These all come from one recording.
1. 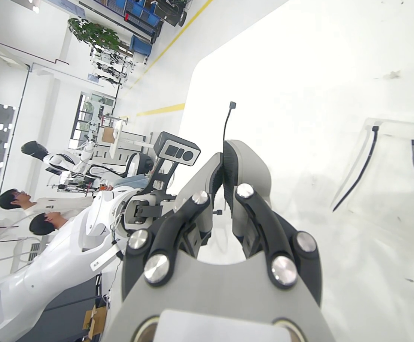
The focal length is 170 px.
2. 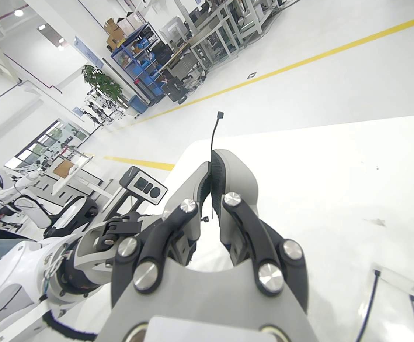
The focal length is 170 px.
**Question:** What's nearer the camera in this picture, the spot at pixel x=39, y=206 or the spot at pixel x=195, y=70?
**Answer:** Comparing the spot at pixel x=39, y=206 with the spot at pixel x=195, y=70, the nearer to the camera is the spot at pixel x=39, y=206.

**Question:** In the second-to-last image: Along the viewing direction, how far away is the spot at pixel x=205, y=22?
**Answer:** Looking through the camera, the spot at pixel x=205, y=22 is about 2105 mm away.

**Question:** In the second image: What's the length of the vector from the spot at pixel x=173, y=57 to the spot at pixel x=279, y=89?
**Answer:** The real-world distance between the spot at pixel x=173, y=57 and the spot at pixel x=279, y=89 is approximately 2841 mm.

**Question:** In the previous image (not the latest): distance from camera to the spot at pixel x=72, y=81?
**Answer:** Measured from the camera, the spot at pixel x=72, y=81 is 5470 mm away.

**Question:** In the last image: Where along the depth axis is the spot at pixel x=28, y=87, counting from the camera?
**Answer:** The camera sees the spot at pixel x=28, y=87 at a depth of 4913 mm.

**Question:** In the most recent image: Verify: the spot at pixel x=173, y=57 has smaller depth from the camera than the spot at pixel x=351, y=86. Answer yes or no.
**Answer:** no

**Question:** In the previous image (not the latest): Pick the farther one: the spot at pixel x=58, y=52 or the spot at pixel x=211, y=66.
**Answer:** Given the spot at pixel x=58, y=52 and the spot at pixel x=211, y=66, the farther one from the lens is the spot at pixel x=58, y=52.

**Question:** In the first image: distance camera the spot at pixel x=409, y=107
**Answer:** The distance from the camera to the spot at pixel x=409, y=107 is 131 mm.

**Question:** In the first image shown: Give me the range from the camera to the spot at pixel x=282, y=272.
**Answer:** The camera is separated from the spot at pixel x=282, y=272 by 58 mm.

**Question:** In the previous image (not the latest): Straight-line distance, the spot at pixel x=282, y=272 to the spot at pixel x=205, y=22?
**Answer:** Straight-line distance, the spot at pixel x=282, y=272 to the spot at pixel x=205, y=22: 2943 mm.

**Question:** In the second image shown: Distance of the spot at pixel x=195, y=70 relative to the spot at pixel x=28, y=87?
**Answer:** The direct distance between the spot at pixel x=28, y=87 and the spot at pixel x=195, y=70 works out to 5206 mm.

